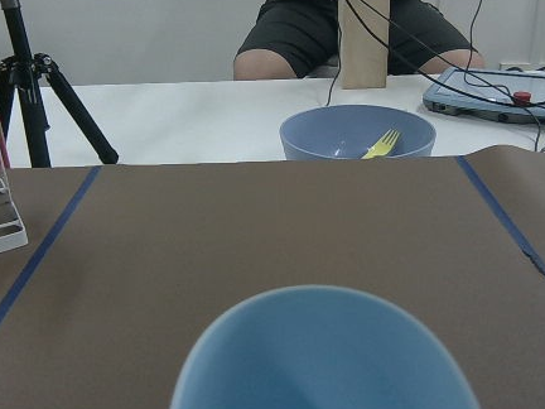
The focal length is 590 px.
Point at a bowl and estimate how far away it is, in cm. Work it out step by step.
Location: (331, 131)
Edge pixels: (280, 133), (434, 129)
Size in the image = √((434 − 280)² + (133 − 129)²) = 154 px
Physical size ≈ 19.6 cm
Depth = focal length × physical size / size in the image = 590 × 19.6 / 154 = 75.1 cm
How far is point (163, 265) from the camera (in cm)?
46.9
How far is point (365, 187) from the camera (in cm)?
58.4
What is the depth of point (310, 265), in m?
0.464
